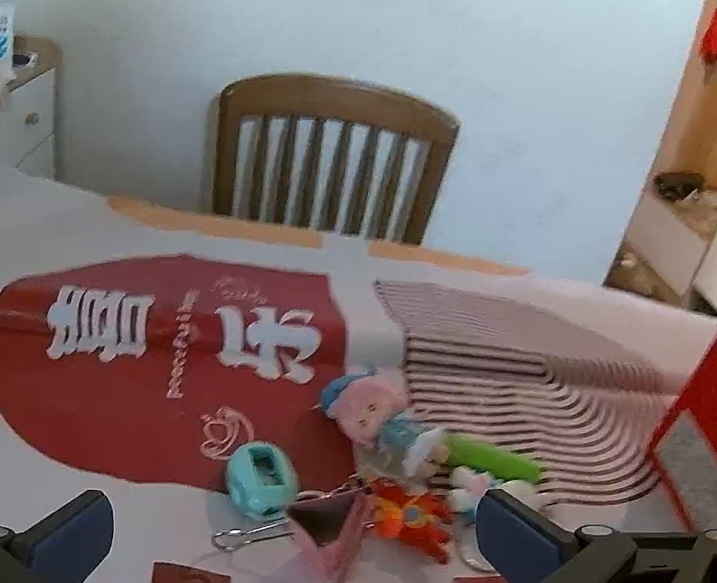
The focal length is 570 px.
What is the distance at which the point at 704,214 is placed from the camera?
2487mm

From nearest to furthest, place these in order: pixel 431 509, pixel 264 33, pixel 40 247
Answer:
pixel 431 509 < pixel 40 247 < pixel 264 33

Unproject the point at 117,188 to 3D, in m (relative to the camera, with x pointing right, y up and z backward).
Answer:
(-0.488, 0.223, -1.092)

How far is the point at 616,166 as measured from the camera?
1229mm

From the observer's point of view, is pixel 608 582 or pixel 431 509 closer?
pixel 608 582

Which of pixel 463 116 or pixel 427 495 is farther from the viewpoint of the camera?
pixel 463 116

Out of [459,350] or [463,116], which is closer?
[459,350]

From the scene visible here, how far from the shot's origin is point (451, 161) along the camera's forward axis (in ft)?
3.858

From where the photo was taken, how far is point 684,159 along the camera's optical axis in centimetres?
279.4

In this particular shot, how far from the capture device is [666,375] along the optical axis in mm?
422

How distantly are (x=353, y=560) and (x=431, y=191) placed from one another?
3.278 feet

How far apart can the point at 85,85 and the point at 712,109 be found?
306.2 cm

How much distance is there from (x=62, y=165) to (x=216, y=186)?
343 mm

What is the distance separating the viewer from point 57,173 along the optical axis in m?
1.048

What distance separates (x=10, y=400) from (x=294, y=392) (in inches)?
6.30

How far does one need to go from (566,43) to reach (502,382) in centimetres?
97.0

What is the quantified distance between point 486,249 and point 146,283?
3.405 ft

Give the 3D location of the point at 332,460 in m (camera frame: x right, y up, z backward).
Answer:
(-0.013, -0.086, -0.285)

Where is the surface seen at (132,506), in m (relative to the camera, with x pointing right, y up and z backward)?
(-0.100, -0.094, -0.226)

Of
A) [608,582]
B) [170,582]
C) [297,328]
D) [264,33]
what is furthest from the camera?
[264,33]

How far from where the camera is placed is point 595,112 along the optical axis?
1.151 meters

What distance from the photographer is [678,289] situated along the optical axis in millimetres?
2570

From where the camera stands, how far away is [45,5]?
874mm
